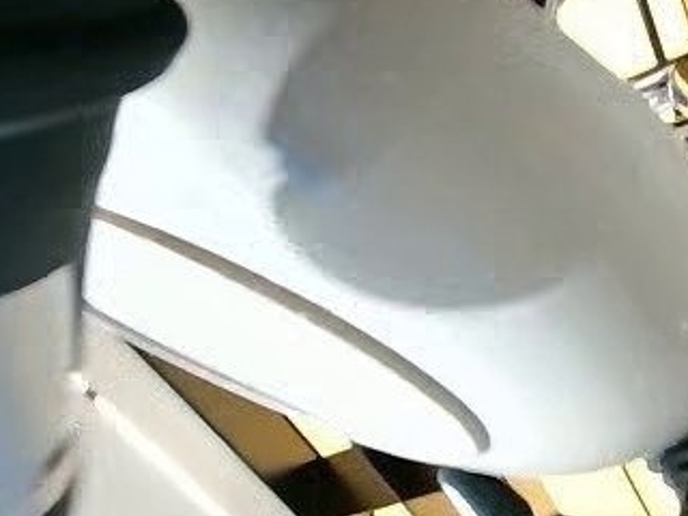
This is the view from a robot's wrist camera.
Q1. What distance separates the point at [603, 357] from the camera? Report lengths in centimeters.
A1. approximately 9.0 cm

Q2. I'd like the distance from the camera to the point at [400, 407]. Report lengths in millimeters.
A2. approximately 107 mm

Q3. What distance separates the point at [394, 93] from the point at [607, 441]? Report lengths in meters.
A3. approximately 0.063 m

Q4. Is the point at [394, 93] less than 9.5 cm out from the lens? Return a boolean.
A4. true

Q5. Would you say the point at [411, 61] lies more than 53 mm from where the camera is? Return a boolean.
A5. true

